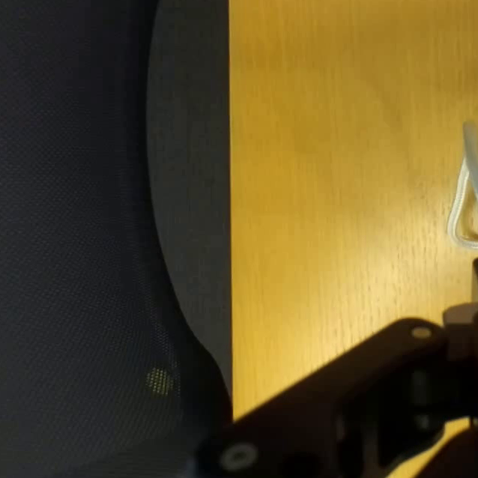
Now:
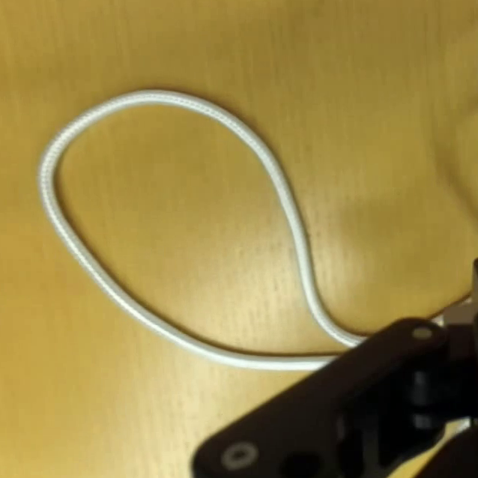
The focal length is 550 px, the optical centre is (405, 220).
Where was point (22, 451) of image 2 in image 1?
[264, 305]
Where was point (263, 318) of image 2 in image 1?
[430, 233]
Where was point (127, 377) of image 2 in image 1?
[334, 265]
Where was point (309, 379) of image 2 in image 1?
on the gripper
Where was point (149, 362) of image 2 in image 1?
[349, 256]
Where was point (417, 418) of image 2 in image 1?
on the gripper
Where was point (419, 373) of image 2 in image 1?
on the gripper
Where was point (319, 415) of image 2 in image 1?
on the gripper
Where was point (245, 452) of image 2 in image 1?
on the gripper
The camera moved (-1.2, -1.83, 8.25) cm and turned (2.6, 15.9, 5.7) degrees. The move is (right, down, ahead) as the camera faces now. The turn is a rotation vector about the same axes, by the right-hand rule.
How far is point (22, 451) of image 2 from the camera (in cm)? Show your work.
Match in image 1: (264, 305)
Lens distortion: small
Corrected for the turn = (264, 305) rotated by (-2.6, -15.9, -5.7) degrees = (94, 366)
Disparity in y = 366 − 451 = -85 px
Pixels from centre = 366 − 220 = 146 px
Depth = (focal length × move down − pixels from centre × move ahead) / disparity = (550 × (-1.83) − 146 × 8.25) / (-85) = (-1006.5 − 1204.5) / (-85) = -2211 / (-85) = 26.0 cm
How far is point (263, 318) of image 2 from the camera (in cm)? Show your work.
Match in image 1: (430, 233)
Lens distortion: small
Corrected for the turn = (430, 233) rotated by (-2.6, -15.9, -5.7) degrees = (278, 264)
Disparity in y = 264 − 318 = -54 px
Pixels from centre = 264 − 220 = 44 px
Depth = (focal length × move down − pixels from centre × move ahead) / disparity = (550 × (-1.83) − 44 × 8.25) / (-54) = (-1006.5 − 363) / (-54) = -1369.5 / (-54) = 25.4 cm
